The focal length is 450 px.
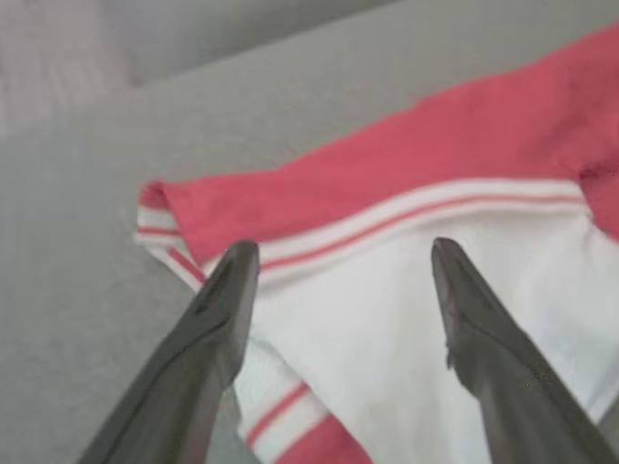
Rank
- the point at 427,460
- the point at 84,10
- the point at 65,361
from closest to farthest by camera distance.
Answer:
the point at 427,460 < the point at 65,361 < the point at 84,10

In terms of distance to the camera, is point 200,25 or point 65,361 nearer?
point 65,361

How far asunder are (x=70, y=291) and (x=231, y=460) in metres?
0.104

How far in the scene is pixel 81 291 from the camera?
0.665ft

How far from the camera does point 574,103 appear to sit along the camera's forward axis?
211 millimetres

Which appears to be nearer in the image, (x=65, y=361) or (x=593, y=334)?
(x=593, y=334)

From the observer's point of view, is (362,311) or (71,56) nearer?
(362,311)

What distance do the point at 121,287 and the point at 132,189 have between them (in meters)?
0.060

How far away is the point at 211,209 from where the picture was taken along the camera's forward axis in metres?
0.188

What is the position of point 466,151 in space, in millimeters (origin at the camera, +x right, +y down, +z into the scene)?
(70, -36, 196)

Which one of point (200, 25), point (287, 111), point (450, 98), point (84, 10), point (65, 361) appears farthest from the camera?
point (84, 10)

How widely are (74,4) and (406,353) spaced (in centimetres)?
129.8

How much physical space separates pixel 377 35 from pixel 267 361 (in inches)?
10.10

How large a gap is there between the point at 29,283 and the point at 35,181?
0.072 metres

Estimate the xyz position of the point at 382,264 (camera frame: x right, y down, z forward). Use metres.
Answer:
(0.028, 0.012, 0.170)

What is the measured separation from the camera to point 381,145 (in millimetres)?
208

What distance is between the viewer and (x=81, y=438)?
0.165 meters

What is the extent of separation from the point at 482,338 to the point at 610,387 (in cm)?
10.5

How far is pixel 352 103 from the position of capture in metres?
0.265

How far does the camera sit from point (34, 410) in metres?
0.173

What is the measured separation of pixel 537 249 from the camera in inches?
6.87

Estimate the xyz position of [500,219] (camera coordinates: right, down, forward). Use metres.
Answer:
(0.078, -0.005, 0.178)

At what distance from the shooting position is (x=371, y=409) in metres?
0.144
